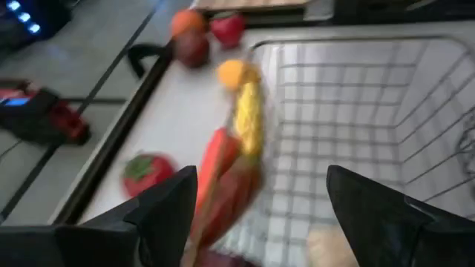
In this image, the apple located at (226, 24) sits on the gripper's left.
The along-axis distance from the fingertips to the apple located at (226, 24) works out to 41.6cm.
From the hand camera's perspective, the apple located at (226, 24) is offset from the gripper centerline by 10.0cm up.
